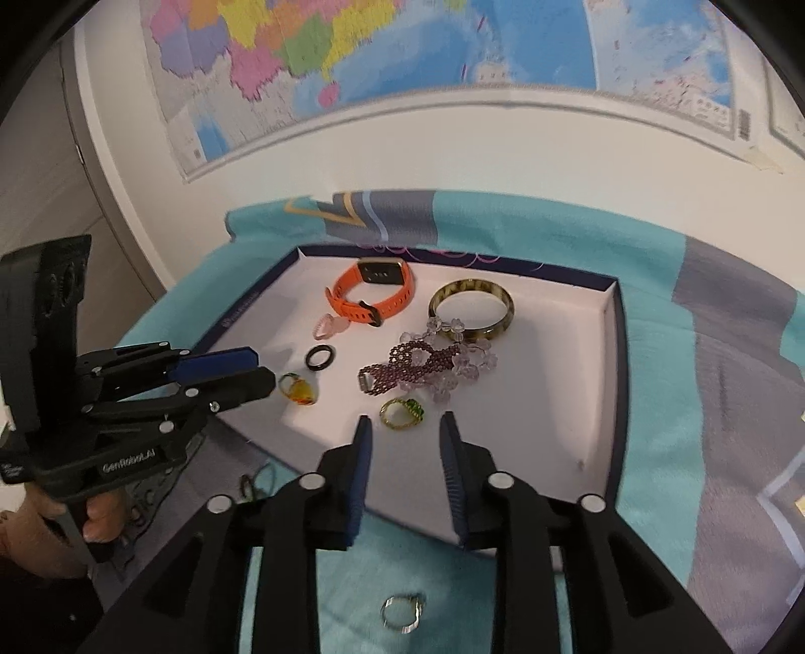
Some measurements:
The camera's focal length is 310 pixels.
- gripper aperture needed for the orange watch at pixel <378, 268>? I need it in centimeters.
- 6.5 centimeters.
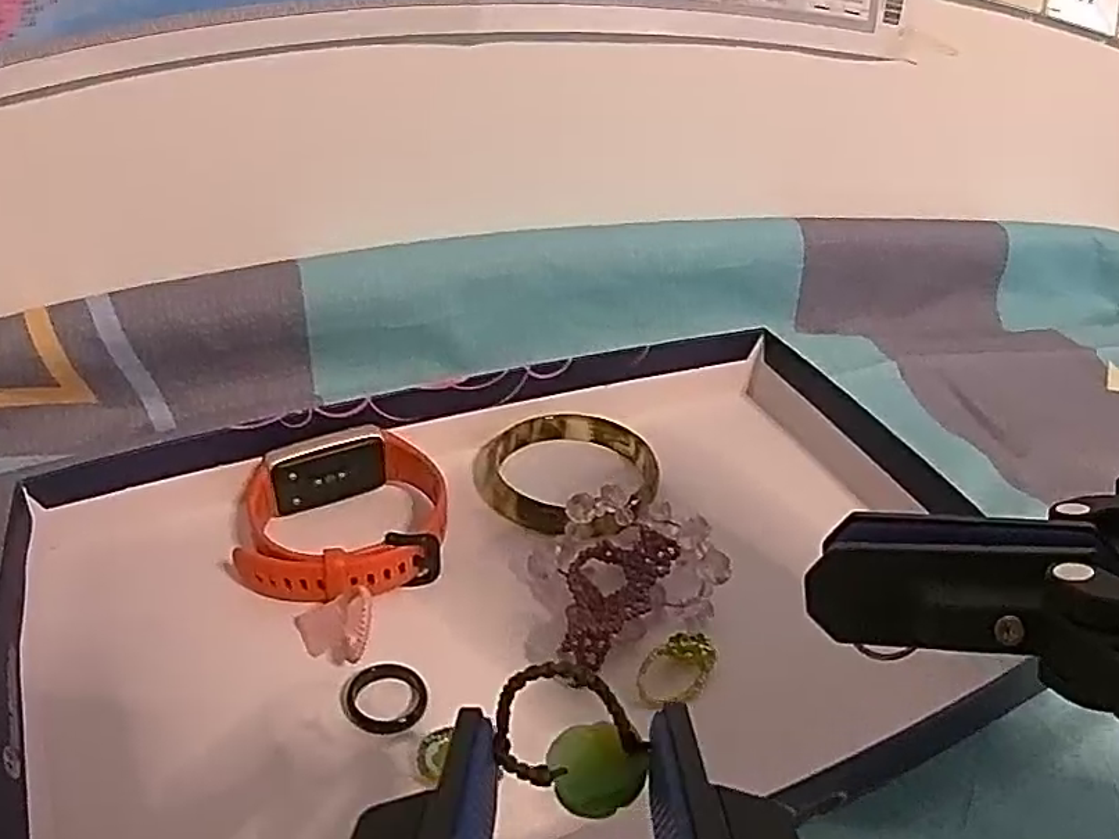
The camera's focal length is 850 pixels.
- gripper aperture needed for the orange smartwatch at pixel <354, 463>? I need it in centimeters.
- 6.8 centimeters.
